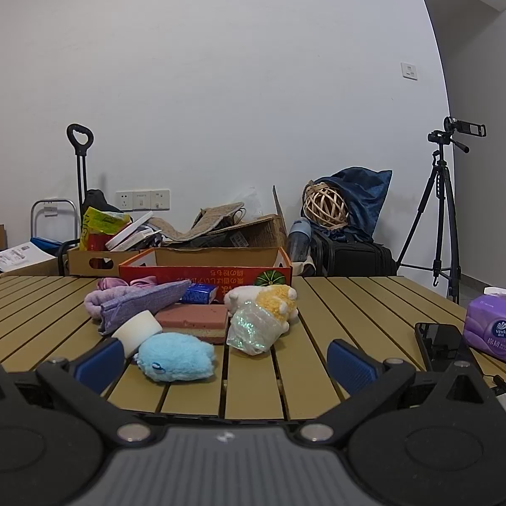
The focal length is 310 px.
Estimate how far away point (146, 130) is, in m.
1.28
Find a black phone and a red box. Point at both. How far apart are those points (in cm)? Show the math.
Black phone: pixel (443, 346), depth ≈ 33.1 cm
Red box: pixel (215, 268), depth ≈ 56.1 cm
Offset in the image plane ≈ 32.4 cm
Depth offset = 56.1 - 33.1 = 23.0 cm
Straight-line distance = √(offset in the image plane² + depth offset²) = √(32.4² + 23.0²) = 39.7 cm
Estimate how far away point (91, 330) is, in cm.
44.7
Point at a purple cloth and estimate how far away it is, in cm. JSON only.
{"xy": [115, 312], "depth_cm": 38.8}
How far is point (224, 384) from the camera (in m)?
0.32
